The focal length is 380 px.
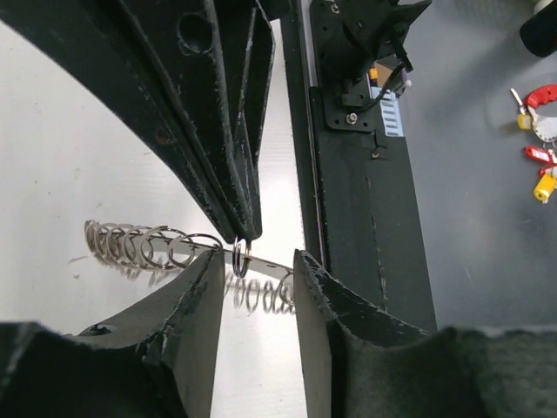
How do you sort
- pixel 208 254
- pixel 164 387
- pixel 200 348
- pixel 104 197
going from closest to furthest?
pixel 164 387 → pixel 200 348 → pixel 208 254 → pixel 104 197

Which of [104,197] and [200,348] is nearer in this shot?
[200,348]

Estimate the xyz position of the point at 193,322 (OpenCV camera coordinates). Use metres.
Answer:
(-0.020, 0.027, 0.088)

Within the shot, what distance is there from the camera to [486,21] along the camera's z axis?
62.8cm

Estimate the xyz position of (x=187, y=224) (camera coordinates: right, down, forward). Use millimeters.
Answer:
(-94, 16, 388)

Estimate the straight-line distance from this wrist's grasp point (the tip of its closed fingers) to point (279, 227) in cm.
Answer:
26.9

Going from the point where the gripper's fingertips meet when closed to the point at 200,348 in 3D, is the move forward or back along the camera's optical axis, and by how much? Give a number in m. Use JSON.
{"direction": "back", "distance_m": 0.050}

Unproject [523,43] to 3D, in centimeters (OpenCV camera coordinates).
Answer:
(40.6, -27.5, 64.2)

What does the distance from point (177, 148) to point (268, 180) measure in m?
0.319

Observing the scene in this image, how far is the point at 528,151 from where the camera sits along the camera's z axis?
57.2 centimetres

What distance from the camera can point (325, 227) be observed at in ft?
1.443

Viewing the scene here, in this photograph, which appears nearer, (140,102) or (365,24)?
(140,102)

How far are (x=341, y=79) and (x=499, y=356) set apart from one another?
0.495 metres

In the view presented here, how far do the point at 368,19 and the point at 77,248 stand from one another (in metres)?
0.376

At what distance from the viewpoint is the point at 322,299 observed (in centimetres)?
9.4

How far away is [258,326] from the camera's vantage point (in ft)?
1.255

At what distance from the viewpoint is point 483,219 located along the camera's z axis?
1.687 ft

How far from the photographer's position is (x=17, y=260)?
330 millimetres

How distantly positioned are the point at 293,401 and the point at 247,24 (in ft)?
1.168

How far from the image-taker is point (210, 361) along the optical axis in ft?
0.378

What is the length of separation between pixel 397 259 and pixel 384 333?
15.88 inches

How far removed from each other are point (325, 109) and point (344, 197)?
11.3 centimetres

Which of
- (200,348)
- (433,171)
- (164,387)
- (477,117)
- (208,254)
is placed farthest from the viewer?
(477,117)

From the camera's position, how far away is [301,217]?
16.98 inches

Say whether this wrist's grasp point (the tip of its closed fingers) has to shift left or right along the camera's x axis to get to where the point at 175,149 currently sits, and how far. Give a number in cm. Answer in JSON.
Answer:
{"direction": "left", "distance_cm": 2.3}

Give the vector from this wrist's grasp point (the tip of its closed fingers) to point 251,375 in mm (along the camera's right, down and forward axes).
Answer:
(-18, 144, 219)

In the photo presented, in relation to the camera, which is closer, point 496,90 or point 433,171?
point 433,171
